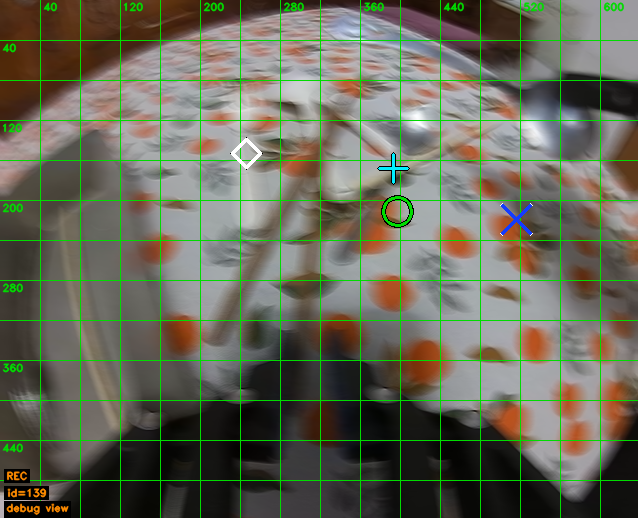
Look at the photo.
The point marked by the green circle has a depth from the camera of 6.7 in.
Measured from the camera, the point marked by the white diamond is 7.7 in away.
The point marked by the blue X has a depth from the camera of 6.7 in.
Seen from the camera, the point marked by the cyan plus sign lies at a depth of 7.3 in.
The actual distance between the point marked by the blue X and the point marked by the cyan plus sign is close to 3.7 in.
